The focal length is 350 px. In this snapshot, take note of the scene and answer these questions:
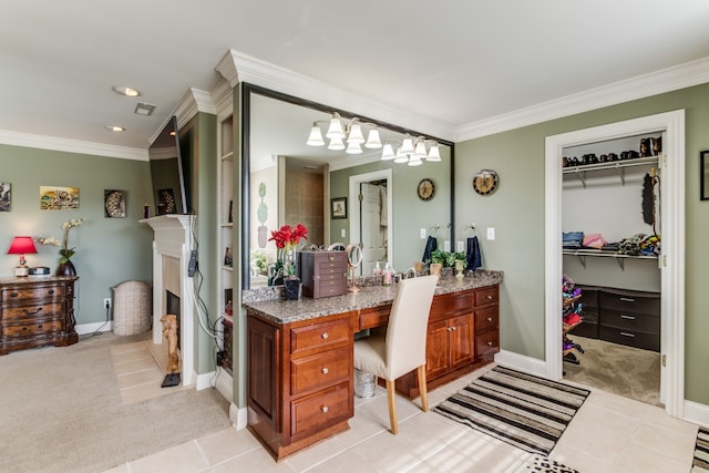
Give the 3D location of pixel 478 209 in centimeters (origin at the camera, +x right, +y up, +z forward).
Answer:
(126, 27, 355)

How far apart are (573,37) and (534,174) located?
53.3 inches

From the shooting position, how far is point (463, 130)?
11.8 feet

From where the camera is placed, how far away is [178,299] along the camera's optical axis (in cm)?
328

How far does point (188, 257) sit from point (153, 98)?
133 cm

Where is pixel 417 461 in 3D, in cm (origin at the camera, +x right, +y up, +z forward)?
(35, -125, 194)

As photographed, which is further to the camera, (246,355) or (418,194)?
(418,194)

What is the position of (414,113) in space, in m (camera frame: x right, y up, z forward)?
(0.56, 1.14, 3.23)

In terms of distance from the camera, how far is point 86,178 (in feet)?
14.3

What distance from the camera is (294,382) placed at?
1.92 m

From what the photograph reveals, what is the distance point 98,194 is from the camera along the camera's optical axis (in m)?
4.43

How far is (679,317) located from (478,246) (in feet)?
5.13

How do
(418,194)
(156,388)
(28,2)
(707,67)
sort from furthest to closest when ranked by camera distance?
(418,194) → (156,388) → (707,67) → (28,2)

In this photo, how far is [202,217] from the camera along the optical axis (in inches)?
111

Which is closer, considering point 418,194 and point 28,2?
point 28,2

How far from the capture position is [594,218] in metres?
4.28

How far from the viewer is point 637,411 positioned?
2455 mm

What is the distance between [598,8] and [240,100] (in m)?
2.03

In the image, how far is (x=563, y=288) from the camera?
320 centimetres

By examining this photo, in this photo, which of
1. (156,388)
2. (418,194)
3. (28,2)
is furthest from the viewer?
(418,194)

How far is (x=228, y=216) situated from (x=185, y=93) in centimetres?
101

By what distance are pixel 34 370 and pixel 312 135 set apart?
336cm
